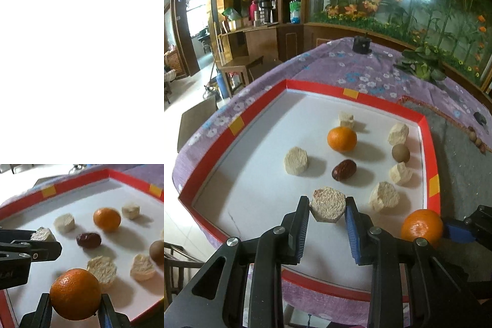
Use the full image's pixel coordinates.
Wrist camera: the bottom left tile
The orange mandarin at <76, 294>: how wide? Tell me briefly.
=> Approximately 3.3 centimeters.
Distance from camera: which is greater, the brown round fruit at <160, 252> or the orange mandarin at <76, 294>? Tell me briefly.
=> That would be the brown round fruit.
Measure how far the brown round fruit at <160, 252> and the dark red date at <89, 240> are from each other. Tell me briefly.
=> I'd say 7.9 centimeters.
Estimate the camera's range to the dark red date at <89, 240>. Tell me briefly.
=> 19.8 centimeters, roughly.
